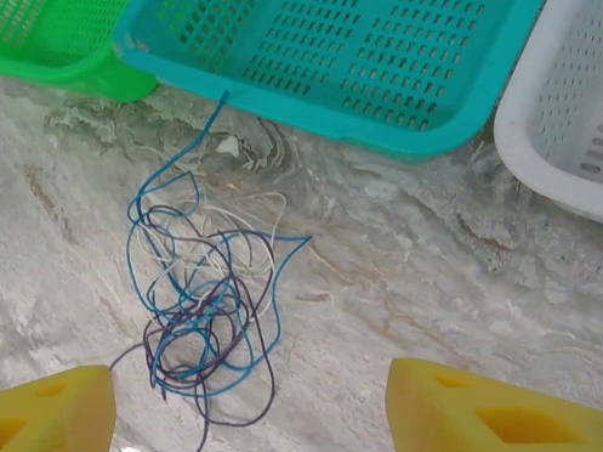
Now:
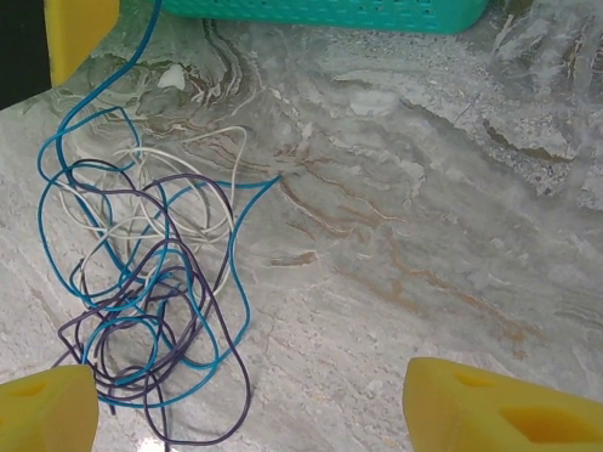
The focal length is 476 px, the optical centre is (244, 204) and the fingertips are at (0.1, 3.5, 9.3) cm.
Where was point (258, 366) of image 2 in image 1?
[281, 372]
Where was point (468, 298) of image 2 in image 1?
[435, 337]
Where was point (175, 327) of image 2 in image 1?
[220, 339]
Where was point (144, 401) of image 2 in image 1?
[194, 391]
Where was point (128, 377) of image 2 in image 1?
[180, 373]
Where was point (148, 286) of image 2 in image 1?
[201, 305]
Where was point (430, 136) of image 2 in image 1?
[419, 220]
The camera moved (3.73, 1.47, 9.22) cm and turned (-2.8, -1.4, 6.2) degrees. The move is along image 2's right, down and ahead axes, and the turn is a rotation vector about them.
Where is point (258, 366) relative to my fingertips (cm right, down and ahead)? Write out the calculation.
In image 1: (281, 372)
Lens distortion: small
Without the rotation = (281, 372) rotated by (2.8, 1.4, -6.2) degrees = (309, 341)
Parallax in x = 309 - 258 = 51 px
Pixels from centre = 309 - 244 = 65 px
Depth = (focal length · move right - pixels from centre · move ahead) / parallax = (476 · 3.73 - 65 · 9.22) / 51 = (1775.48 - 599.3) / 51 = 1176.18 / 51 = 23.1 cm
Right of the camera = (x - centre x) · depth / focal length = (258 - 244) · 23.1 / 476 = 0.7 cm
Down from the camera = (y - centre y) · depth / focal length = (366 - 204) · 23.1 / 476 = 7.9 cm
From the fingertips = (right, down, depth) - fingertips = (0.7, 7.9, 23.1) - (0.1, 3.5, 9.3) = (0.6, 4.4, 13.8) cm
Would closing now pinch that exact spot? no
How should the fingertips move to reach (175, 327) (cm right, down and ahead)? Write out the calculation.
In image 1: (220, 339)
Lens distortion: small
Without the rotation = (220, 339) rotated by (2.8, 1.4, -6.2) degrees = (245, 315)
Parallax in x = 245 - 175 = 70 px
Pixels from centre = 245 - 244 = 1 px
Depth = (focal length · move right - pixels from centre · move ahead) / parallax = (476 · 3.73 - 1 · 9.22) / 70 = (1775.48 - 9.22) / 70 = 1766.26 / 70 = 25.2 cm
Right of the camera = (x - centre x) · depth / focal length = (175 - 244) · 25.2 / 476 = -3.7 cm
Down from the camera = (y - centre y) · depth / focal length = (327 - 204) · 25.2 / 476 = 6.5 cm
From the fingertips = (right, down, depth) - fingertips = (-3.7, 6.5, 25.2) - (0.1, 3.5, 9.3) = (-3.8, 3.0, 15.9) cm
Would closing now pinch that exact spot? no
